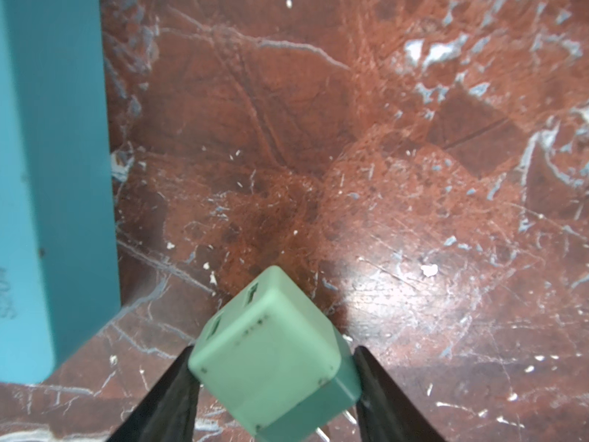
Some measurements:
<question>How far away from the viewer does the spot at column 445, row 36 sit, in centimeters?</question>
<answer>That's 8.3 centimeters.</answer>
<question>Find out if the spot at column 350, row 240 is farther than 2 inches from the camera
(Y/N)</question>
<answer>Y</answer>
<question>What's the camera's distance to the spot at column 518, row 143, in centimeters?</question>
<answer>I'd say 9.2 centimeters.</answer>
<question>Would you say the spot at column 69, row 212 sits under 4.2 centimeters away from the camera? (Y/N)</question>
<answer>N</answer>
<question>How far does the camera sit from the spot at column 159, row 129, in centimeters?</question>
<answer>About 8.4 centimeters from the camera.</answer>
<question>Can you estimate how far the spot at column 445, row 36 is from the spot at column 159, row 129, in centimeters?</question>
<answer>9.9 centimeters</answer>
